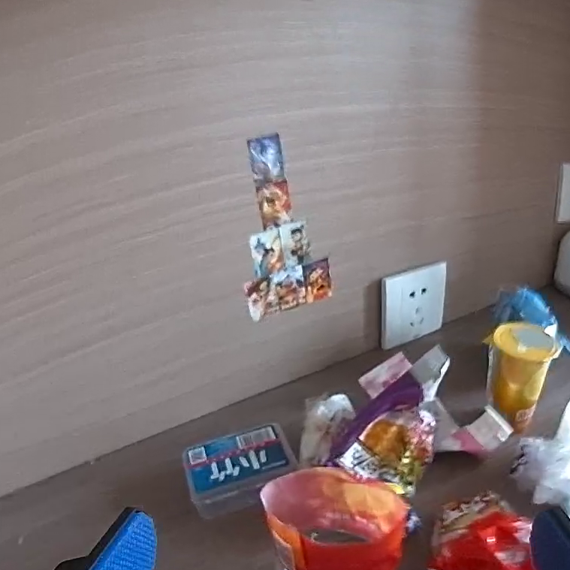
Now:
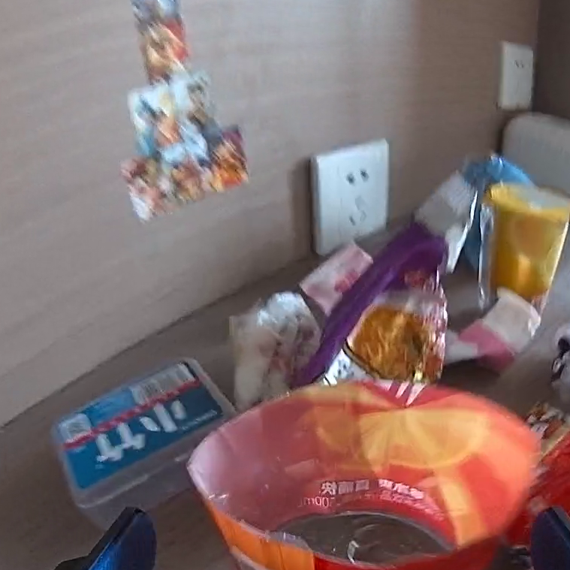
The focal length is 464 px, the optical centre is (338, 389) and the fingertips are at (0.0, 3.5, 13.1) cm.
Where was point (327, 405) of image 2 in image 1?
[327, 475]
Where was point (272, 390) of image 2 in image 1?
[320, 454]
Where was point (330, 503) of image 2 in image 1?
[329, 522]
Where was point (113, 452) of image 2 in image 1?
[220, 475]
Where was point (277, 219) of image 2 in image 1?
[354, 322]
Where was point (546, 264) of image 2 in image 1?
[528, 389]
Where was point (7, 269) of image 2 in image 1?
[161, 343]
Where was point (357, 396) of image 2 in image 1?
[339, 474]
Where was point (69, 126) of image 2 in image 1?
[206, 256]
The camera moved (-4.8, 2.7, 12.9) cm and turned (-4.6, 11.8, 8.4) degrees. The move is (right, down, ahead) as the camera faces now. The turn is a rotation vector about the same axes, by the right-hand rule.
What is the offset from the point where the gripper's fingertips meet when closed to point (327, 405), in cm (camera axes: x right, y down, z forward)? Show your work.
In image 1: (327, 475)
Lens distortion: small
With the camera's turn undone = (327, 475) rotated by (4.6, -11.8, -8.4) degrees = (241, 446)
Shift in x = 241 − 327 = -86 px
Pixels from centre = 241 − 338 = -97 px
Depth = (focal length × move right − pixels from centre × move ahead) / shift = (464 × (-4.8) − (-97) × 12.9) / (-86) = (-2227.2 − (-1251.3)) / (-86) = -975.9 / (-86) = 11.3 cm
Right of the camera = (x − centre x) × depth / focal length = (327 − 338) × 11.3 / 464 = -0.3 cm
Down from the camera = (y − centre y) × depth / focal length = (405 − 389) × 11.3 / 464 = 0.4 cm
From the fingertips = (right, down, depth) − fingertips = (-0.3, 0.4, 11.3) − (0.0, 3.5, 13.1) = (-0.3, -3.1, -1.8) cm
Would closing now pinch that exact spot? no
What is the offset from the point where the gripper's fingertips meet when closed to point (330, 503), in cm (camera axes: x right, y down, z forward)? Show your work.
In image 1: (329, 522)
Lens distortion: small
With the camera's turn undone = (329, 522) rotated by (4.6, -11.8, -8.4) degrees = (250, 492)
Shift in x = 250 − 330 = -80 px
Pixels from centre = 250 − 338 = -88 px
Depth = (focal length × move right − pixels from centre × move ahead) / shift = (464 × (-4.8) − (-88) × 12.9) / (-80) = (-2227.2 − (-1135.2)) / (-80) = -1092 / (-80) = 13.7 cm
Right of the camera = (x − centre x) × depth / focal length = (330 − 338) × 13.7 / 464 = -0.2 cm
Down from the camera = (y − centre y) × depth / focal length = (503 − 389) × 13.7 / 464 = 3.4 cm
From the fingertips = (right, down, depth) − fingertips = (-0.2, 3.4, 13.7) − (0.0, 3.5, 13.1) = (-0.2, -0.1, 0.6) cm
Would closing now pinch that exact spot? maybe
